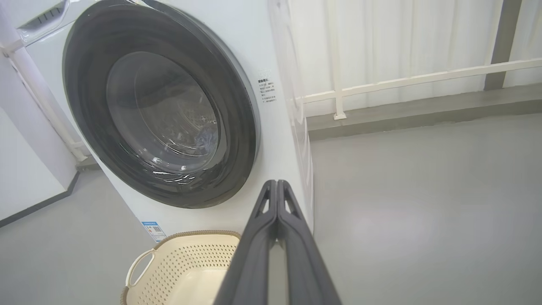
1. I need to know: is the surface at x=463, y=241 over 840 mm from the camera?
No.
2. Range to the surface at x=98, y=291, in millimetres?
684 mm or so.
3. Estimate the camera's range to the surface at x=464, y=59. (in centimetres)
Approximately 113.5 cm.
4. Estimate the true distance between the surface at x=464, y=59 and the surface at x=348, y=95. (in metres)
approx 0.675 m
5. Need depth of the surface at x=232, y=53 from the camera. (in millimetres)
Depth: 401 mm.
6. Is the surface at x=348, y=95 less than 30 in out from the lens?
No.
